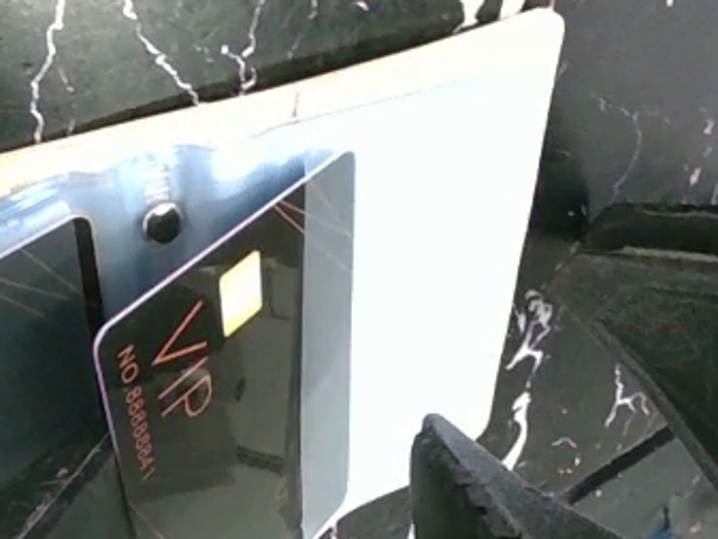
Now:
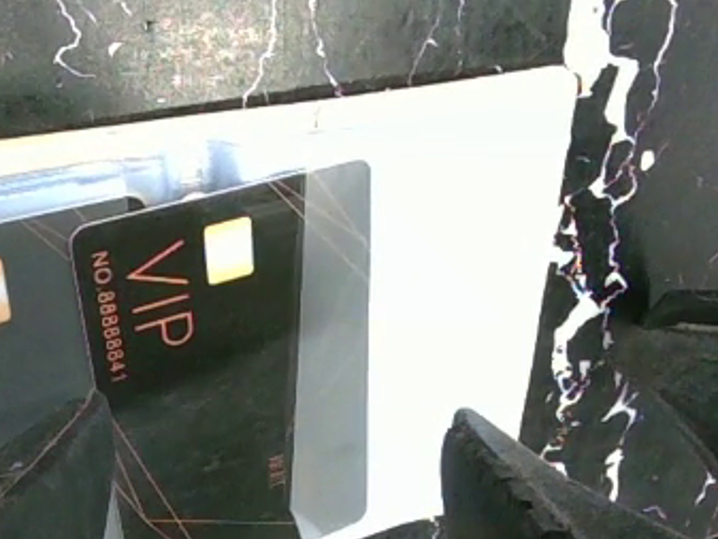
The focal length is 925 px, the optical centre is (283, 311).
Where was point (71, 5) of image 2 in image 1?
out of view
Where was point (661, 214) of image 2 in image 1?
[569, 142]
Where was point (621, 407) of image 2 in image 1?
[526, 352]
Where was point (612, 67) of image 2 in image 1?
out of view
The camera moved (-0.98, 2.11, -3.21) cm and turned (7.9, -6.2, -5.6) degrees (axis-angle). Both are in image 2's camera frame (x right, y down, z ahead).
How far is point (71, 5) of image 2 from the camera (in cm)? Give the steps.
In image 1: out of view, so can't triangulate
Estimated depth ≈ 13.4 cm
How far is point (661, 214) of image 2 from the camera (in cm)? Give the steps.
In image 1: (569, 142)
Lens distortion: small
Without the rotation = (569, 142) rotated by (-7.9, 6.2, 5.6) degrees = (688, 301)
Shift in y = 301 − 214 = 87 px
Pixels from centre = 301 − 311 = -10 px
Depth = (focal length × move down − pixels from centre × move ahead) / shift = (925 × 2.11 − (-10) × (-3.21)) / 87 = (1951.75 − 32.1) / 87 = 1919.65 / 87 = 22.1 cm
